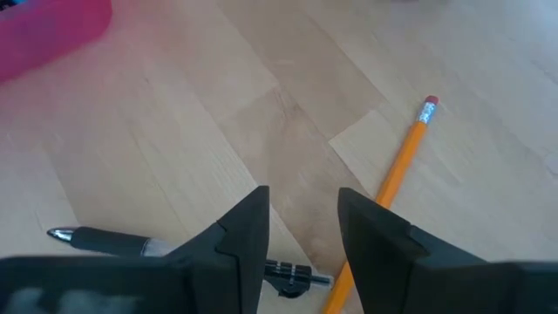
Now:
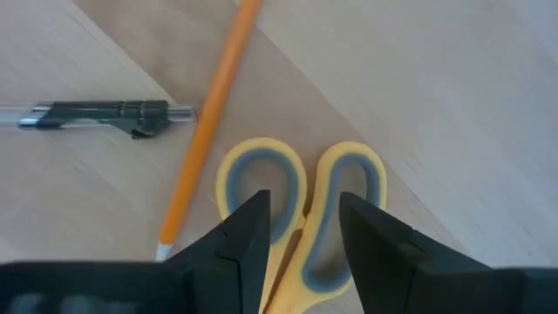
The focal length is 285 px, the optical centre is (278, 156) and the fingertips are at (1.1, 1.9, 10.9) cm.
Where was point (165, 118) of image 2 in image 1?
[308, 283]
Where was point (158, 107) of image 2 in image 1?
[305, 273]
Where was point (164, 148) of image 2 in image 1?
[301, 308]
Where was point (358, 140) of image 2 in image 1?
out of view
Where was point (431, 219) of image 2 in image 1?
out of view
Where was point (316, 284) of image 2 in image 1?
out of view
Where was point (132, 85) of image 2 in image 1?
[282, 245]
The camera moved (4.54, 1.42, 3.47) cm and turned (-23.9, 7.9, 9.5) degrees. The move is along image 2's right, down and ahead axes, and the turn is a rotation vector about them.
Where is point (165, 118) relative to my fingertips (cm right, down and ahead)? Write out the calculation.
Same point in image 1: (308, 283)
Lens distortion: small
Corrected for the turn = (308, 283) rotated by (23.9, -7.9, -9.5) degrees = (277, 154)
Disparity in x = 277 − 165 = 112 px
Pixels from centre = 277 − 278 = -1 px
Depth = (focal length × move right − pixels from centre × move ahead) ÷ disparity = (285 × 4.54 − (-1) × 3.47) ÷ 112 = (1293.9 − (-3.47)) ÷ 112 = 1297.37 ÷ 112 = 11.6 cm
Right of the camera = (x − centre x) × depth ÷ focal length = (165 − 278) × 11.6 ÷ 285 = -4.6 cm
Down from the camera = (y − centre y) × depth ÷ focal length = (118 − 156) × 11.6 ÷ 285 = -1.5 cm
From the fingertips = (right, down, depth) − fingertips = (-4.6, -1.5, 11.6) − (1.1, 1.9, 10.9) = (-5.7, -3.4, 0.7) cm
Would closing now pinch that exact spot? no
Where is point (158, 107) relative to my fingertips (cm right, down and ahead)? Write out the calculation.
Same point in image 1: (305, 273)
Lens distortion: small
Corrected for the turn = (305, 273) rotated by (23.9, -7.9, -9.5) degrees = (273, 146)
Disparity in x = 273 − 158 = 115 px
Pixels from centre = 273 − 278 = -5 px
Depth = (focal length × move right − pixels from centre × move ahead) ÷ disparity = (285 × 4.54 − (-5) × 3.47) ÷ 115 = (1293.9 − (-17.35)) ÷ 115 = 1311.25 ÷ 115 = 11.4 cm
Right of the camera = (x − centre x) × depth ÷ focal length = (158 − 278) × 11.4 ÷ 285 = -4.8 cm
Down from the camera = (y − centre y) × depth ÷ focal length = (107 − 156) × 11.4 ÷ 285 = -2.0 cm
From the fingertips = (right, down, depth) − fingertips = (-4.8, -2.0, 11.4) − (1.1, 1.9, 10.9) = (-5.9, -3.9, 0.5) cm
Would closing now pinch that exact spot? no
